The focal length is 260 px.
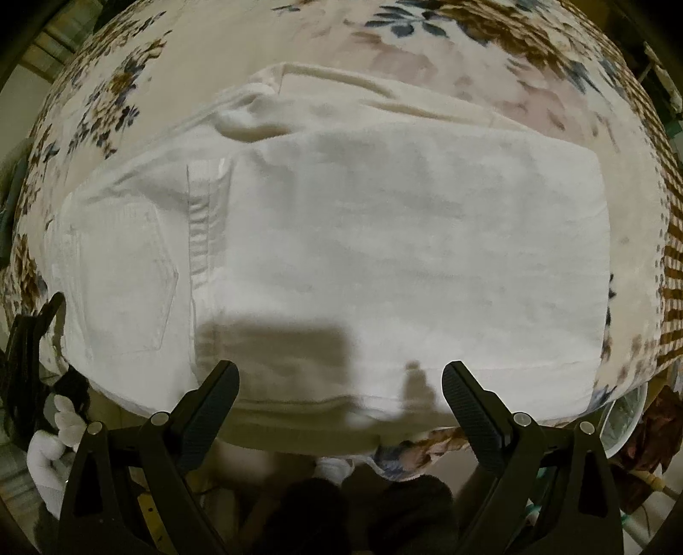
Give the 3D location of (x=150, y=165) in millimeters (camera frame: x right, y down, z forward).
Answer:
(-175, -114, 175)

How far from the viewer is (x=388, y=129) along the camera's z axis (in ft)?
0.457

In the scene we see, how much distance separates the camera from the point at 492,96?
14.3 cm

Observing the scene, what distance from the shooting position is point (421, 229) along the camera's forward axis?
15.1 centimetres

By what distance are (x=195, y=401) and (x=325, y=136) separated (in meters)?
0.160

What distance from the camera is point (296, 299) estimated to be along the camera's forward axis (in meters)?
0.167

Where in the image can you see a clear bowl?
(623,419)

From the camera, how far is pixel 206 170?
147 mm

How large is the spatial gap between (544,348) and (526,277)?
56 millimetres

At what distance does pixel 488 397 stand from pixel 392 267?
3.79 inches

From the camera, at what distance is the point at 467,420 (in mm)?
84

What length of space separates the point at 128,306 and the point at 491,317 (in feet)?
0.990

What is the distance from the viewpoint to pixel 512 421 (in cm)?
6.4

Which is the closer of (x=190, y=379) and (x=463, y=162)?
(x=463, y=162)

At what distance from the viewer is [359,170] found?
5.90 inches

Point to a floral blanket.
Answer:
(491, 51)

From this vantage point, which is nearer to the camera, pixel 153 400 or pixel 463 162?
pixel 463 162

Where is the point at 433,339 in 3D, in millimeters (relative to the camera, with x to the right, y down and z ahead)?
(59, 31, 156)
